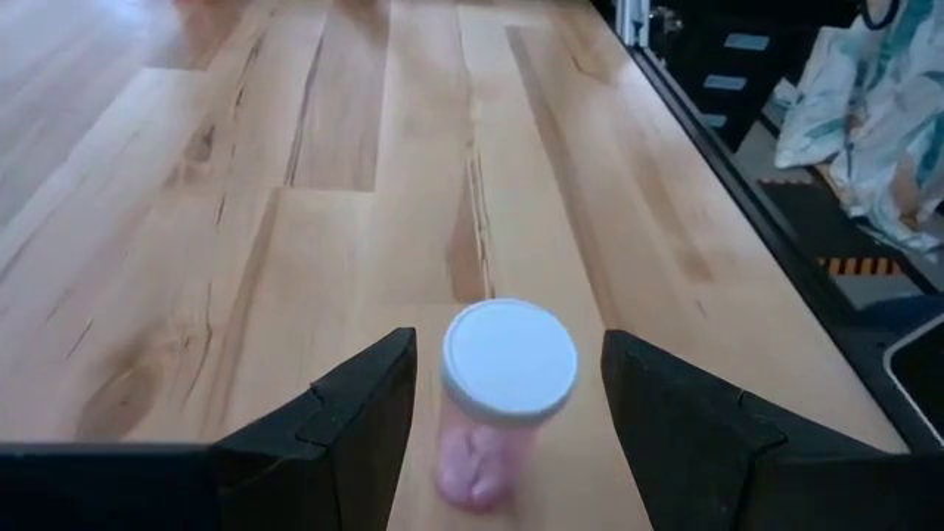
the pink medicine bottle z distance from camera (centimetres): 9.3
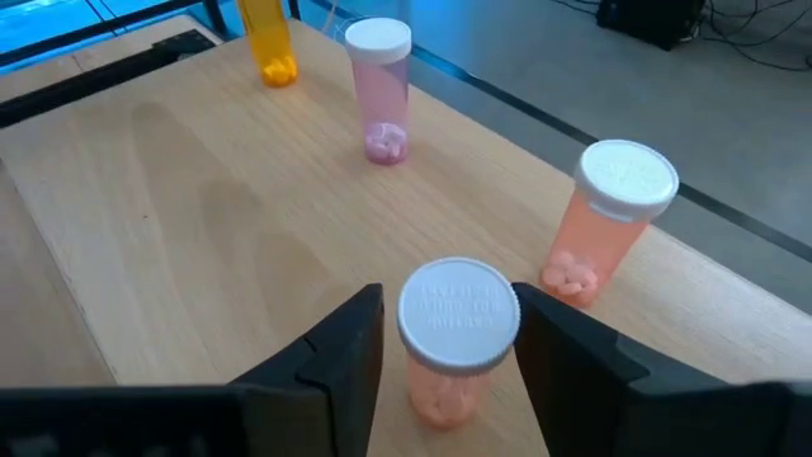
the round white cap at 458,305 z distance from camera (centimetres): 8.6
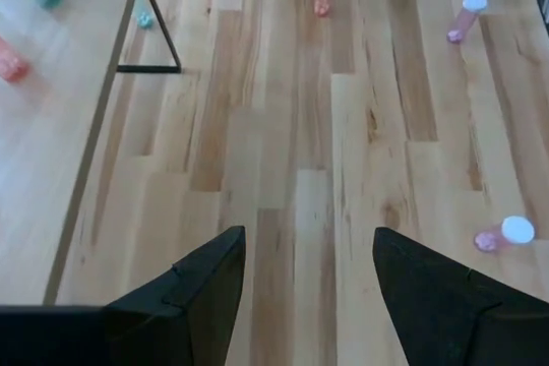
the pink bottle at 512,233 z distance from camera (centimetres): 30.9
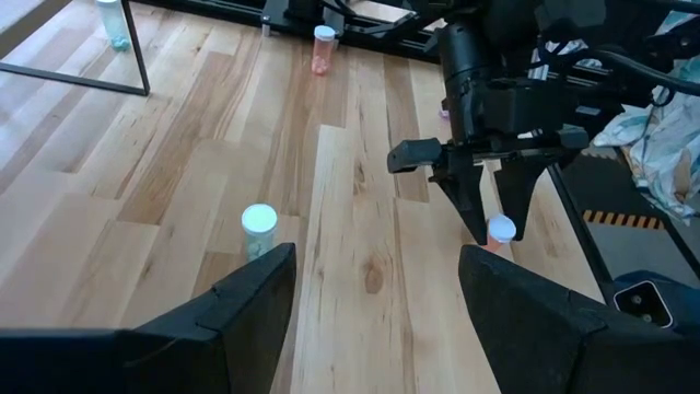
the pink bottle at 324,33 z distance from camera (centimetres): 46.4
